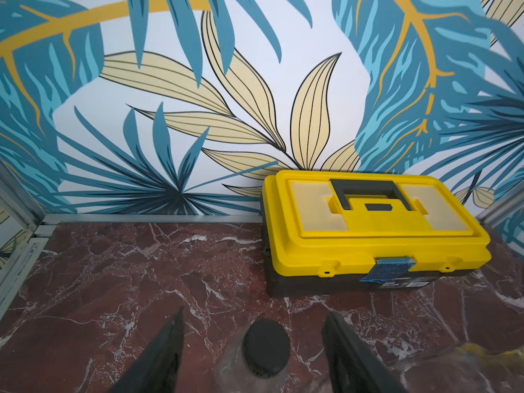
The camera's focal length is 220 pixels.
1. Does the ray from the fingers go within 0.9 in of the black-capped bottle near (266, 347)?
No.
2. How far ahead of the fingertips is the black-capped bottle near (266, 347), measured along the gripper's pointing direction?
About 0.8 in.
